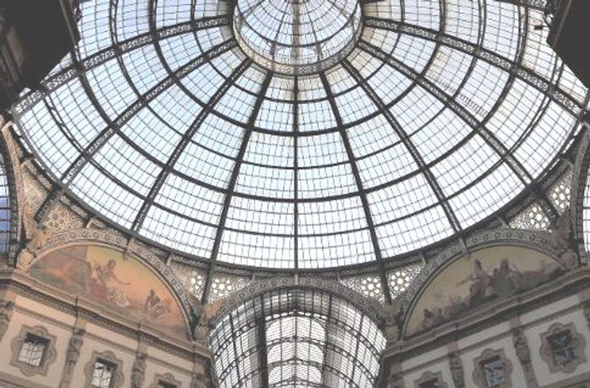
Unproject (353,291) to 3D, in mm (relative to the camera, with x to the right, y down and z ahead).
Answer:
(3714, 6214, 36875)

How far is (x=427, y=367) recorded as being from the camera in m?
31.4

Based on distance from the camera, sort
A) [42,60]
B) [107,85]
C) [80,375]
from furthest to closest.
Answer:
[107,85]
[80,375]
[42,60]

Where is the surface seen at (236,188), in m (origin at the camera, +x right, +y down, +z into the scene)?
(-3.94, -0.35, 39.12)

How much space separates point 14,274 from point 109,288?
5.40 metres

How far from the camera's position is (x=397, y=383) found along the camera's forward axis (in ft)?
105

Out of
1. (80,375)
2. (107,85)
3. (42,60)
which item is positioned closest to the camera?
(42,60)

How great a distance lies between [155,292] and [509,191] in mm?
21594

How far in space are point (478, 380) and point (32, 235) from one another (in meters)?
23.8

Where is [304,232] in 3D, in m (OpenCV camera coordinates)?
(0.69, 2.65, 40.19)

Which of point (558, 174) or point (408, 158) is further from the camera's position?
point (408, 158)

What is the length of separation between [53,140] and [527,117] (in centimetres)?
2688

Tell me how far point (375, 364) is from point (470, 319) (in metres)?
19.1

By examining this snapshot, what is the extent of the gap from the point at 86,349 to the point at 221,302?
9.31 metres

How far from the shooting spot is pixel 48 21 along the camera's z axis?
13.5 metres

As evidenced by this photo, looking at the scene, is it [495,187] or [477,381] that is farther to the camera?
[495,187]

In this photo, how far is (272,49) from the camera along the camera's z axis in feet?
124

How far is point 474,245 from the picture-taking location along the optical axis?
3384cm

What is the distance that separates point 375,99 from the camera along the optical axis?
122 feet

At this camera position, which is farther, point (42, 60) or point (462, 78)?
point (462, 78)

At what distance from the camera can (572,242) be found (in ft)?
96.9

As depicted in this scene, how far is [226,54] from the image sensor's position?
36.6 metres

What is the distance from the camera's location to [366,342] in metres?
43.7
